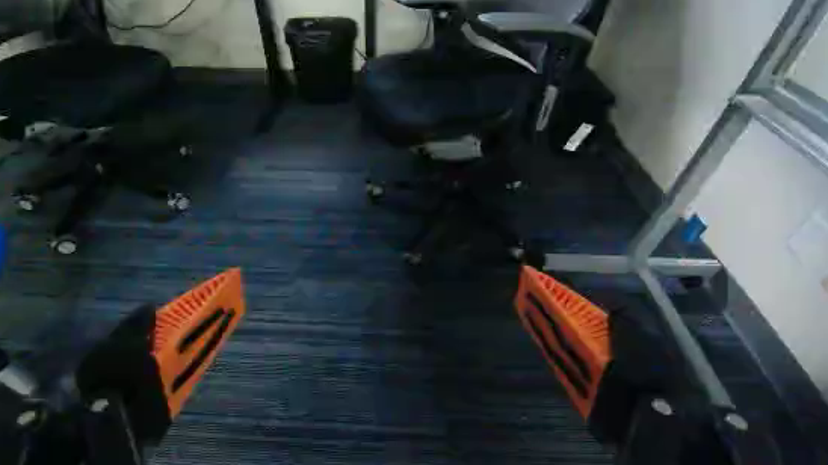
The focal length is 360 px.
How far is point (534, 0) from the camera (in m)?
0.948
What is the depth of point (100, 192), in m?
1.473
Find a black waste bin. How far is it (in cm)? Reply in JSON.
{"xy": [319, 41], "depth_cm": 184.8}
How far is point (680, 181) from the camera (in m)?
0.911
